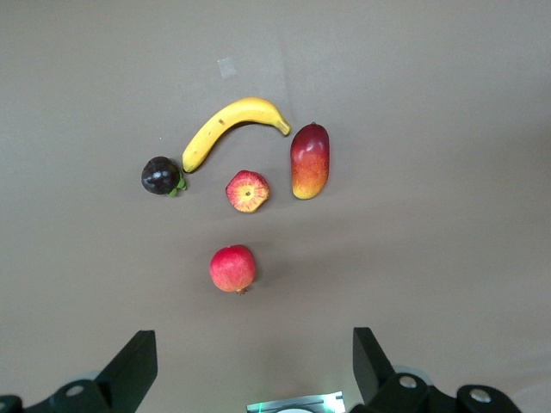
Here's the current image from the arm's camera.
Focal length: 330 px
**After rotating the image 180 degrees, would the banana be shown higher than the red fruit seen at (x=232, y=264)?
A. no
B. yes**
A

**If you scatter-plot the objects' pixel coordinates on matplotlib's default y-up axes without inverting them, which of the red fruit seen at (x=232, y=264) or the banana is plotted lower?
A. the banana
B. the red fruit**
A

